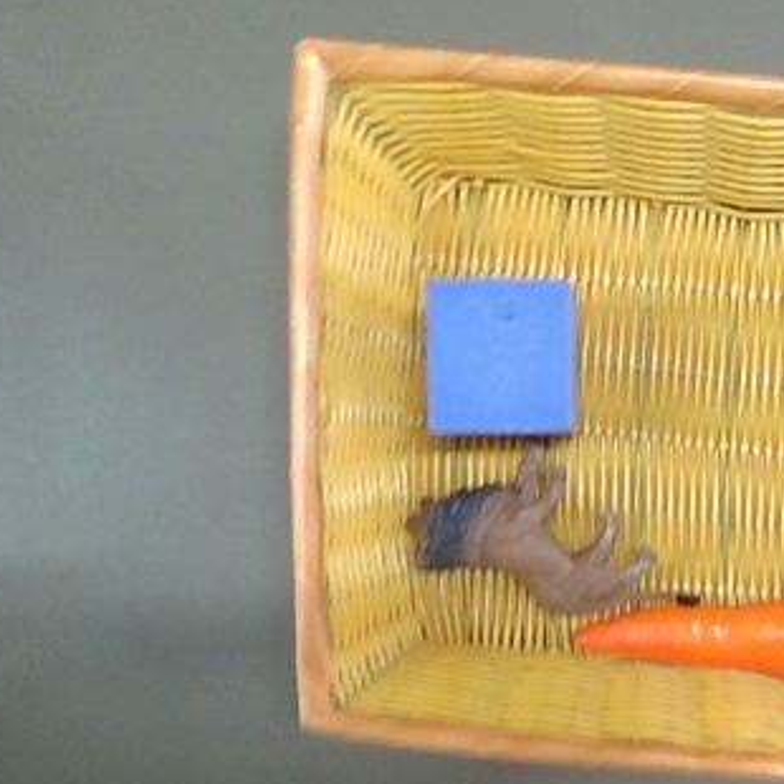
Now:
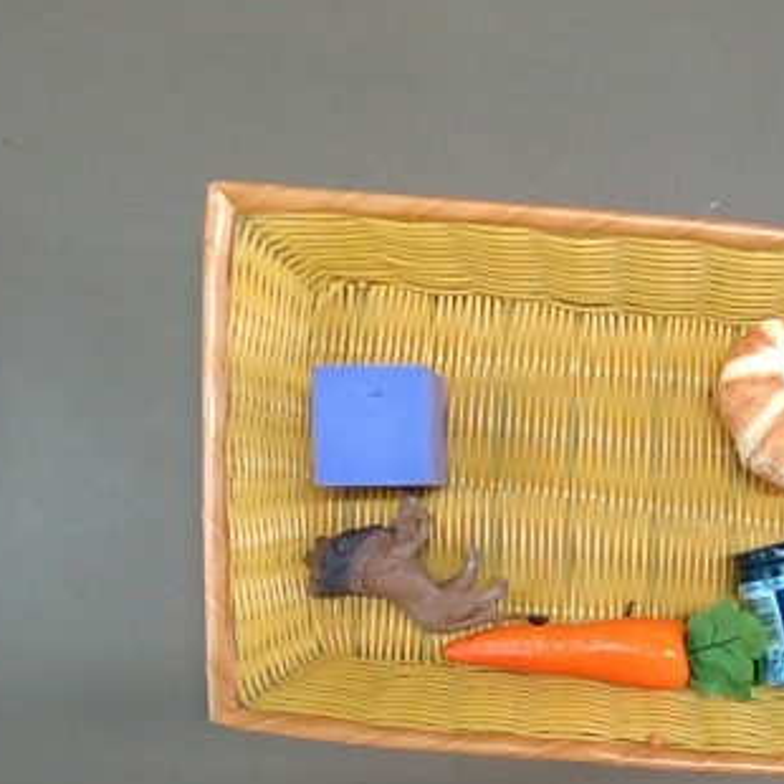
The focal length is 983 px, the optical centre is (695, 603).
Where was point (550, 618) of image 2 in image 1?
[702, 597]
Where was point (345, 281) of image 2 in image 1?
[457, 179]
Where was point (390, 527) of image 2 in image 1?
[512, 485]
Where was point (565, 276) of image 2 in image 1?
[735, 171]
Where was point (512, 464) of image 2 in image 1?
[658, 408]
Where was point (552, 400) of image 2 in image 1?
[708, 330]
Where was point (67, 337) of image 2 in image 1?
[115, 249]
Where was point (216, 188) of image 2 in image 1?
[307, 48]
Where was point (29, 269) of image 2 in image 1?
[67, 164]
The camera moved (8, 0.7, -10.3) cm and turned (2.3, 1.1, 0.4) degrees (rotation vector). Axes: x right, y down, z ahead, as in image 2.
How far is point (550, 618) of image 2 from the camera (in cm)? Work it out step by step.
Match in image 1: (702, 597)
Lens distortion: small
Corrected for the turn = (702, 597) rotated by (-2.3, -1.1, -0.4) degrees = (683, 636)
Disparity in x = 683 - 550 = 133 px
Pixels from centre = 683 - 695 = -12 px
Depth = (focal length * move right - pixels from centre * move ahead) / disparity = (983 * 8 - (-12) * (-10.3)) / 133 = (7864 - 123.6) / 133 = 7740.4 / 133 = 58.2 cm
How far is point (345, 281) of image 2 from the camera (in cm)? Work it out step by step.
Match in image 1: (457, 179)
Lens distortion: small
Corrected for the turn = (457, 179) rotated by (-2.3, -1.1, -0.4) degrees = (438, 225)
Disparity in x = 438 - 345 = 93 px
Pixels from centre = 438 - 695 = -257 px
Depth = (focal length * move right - pixels from centre * move ahead) / disparity = (983 * 8 - (-257) * (-10.3)) / 93 = (7864 - 2647.1) / 93 = 5216.9 / 93 = 56.1 cm
